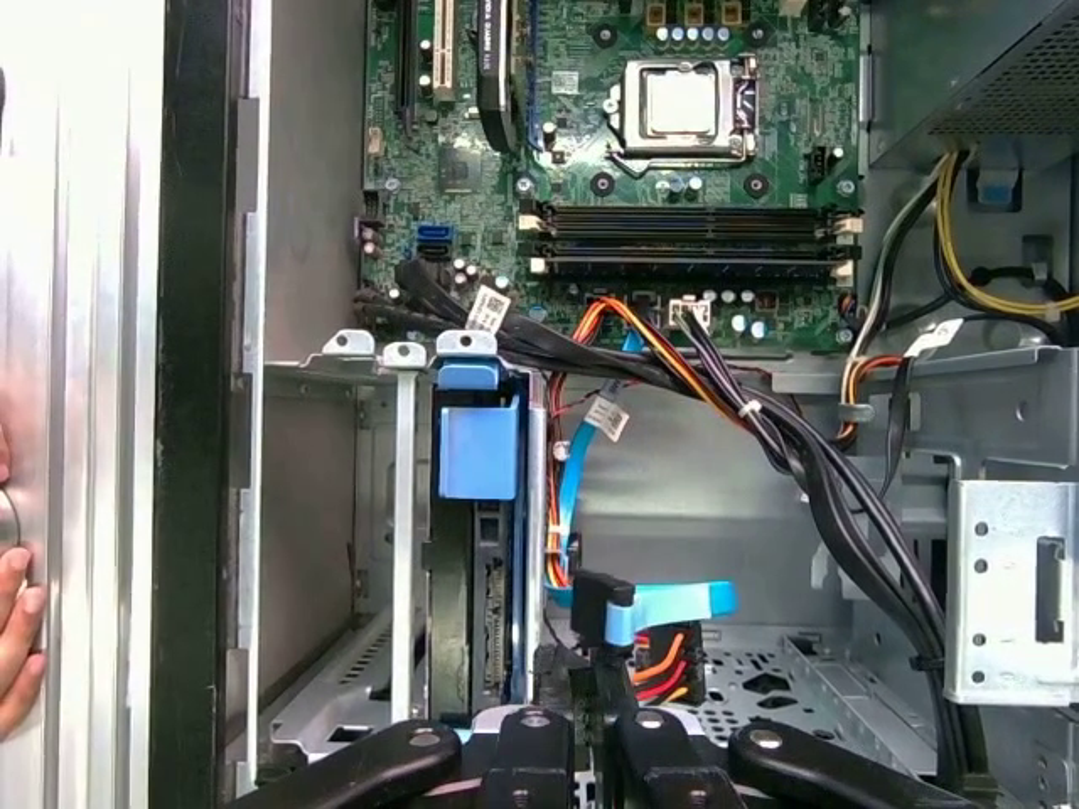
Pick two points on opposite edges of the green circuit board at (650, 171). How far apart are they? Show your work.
Physical size ≈ 24.3 cm
Opposite edges: (365, 165), (859, 177)
Apparent size = √((859 − 365)² + (177 − 165)²) = 494 px
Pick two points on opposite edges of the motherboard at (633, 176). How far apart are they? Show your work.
Physical size ≈ 24.3 cm
Opposite edges: (365, 176), (858, 176)
Apparent size = 858 − 365 = 493 px
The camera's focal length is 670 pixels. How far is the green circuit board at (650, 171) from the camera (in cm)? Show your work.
Depth = focal length × physical size / apparent size = 670 × 24.3 / 494 = 33.0 cm
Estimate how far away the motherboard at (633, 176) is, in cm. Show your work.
Depth = focal length × physical size / apparent size = 670 × 24.3 / 493 = 33.0 cm
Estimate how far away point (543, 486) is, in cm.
20.1
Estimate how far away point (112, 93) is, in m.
0.36
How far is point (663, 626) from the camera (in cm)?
19.2
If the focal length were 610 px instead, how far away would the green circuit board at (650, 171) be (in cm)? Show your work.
Depth = focal length × physical size / apparent size = 610 × 24.3 / 494 = 30.0 cm
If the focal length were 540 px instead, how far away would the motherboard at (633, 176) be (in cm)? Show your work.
Depth = focal length × physical size / apparent size = 540 × 24.3 / 493 = 26.6 cm
